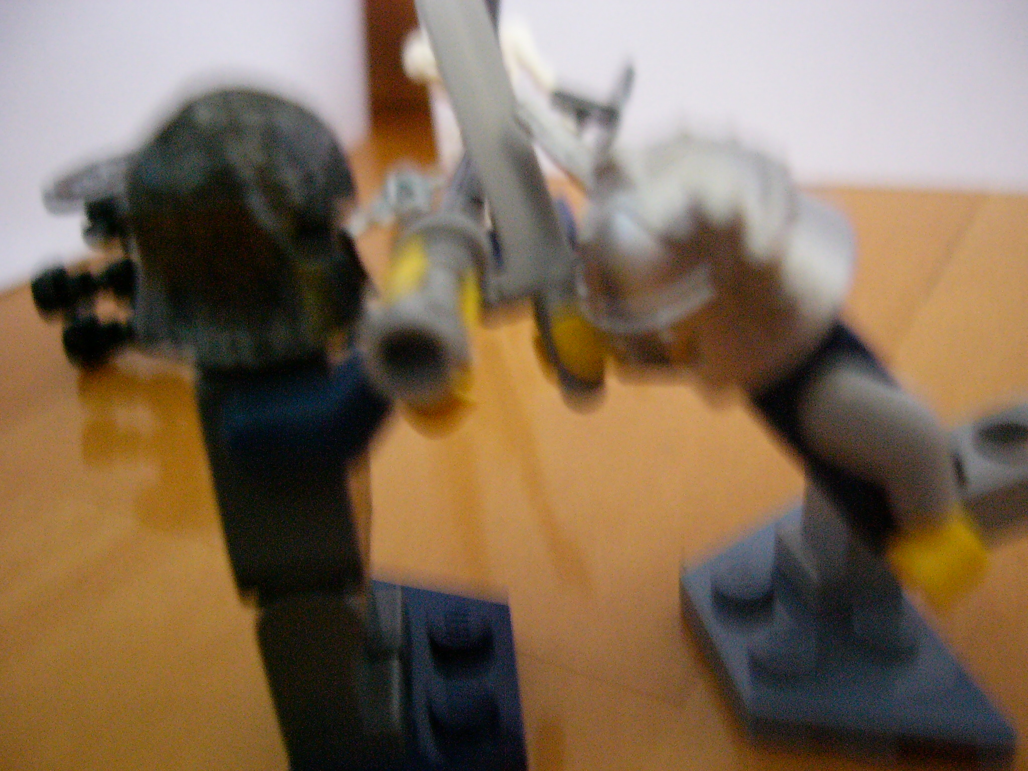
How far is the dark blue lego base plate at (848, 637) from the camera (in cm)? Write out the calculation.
Endpoints: (791, 510), (996, 763)
Actual size ≈ 2.6 cm
Size in the image = √((996 - 791)² + (763 - 510)²) = 326 px
Focal length ≈ 1040 px
Depth = focal length × actual size / size in the image = 1040 × 2.6 / 326 = 8.3 cm
